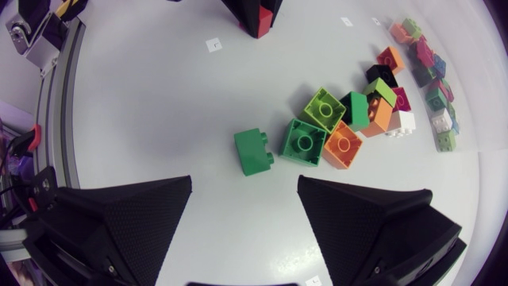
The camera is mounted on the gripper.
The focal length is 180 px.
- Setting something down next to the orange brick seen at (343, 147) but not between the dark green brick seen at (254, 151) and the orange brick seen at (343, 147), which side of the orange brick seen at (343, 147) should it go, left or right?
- Right.
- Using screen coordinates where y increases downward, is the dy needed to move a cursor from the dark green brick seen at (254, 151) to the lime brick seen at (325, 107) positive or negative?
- Negative.
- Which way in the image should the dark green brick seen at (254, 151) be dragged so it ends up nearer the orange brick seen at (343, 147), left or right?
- Right.
